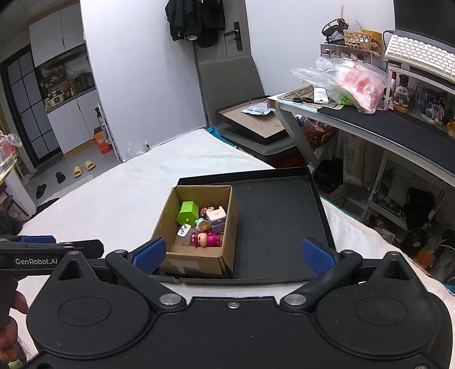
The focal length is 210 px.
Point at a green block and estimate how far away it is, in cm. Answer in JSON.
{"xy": [188, 213], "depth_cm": 50.0}
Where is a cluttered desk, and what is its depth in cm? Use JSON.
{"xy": [384, 122], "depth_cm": 42.4}
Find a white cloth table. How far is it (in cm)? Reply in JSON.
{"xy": [119, 193], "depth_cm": 70.2}
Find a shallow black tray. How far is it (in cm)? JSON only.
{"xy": [279, 213], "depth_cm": 54.3}
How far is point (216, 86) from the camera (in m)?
1.04
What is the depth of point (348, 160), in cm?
77.2
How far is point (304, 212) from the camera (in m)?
0.53
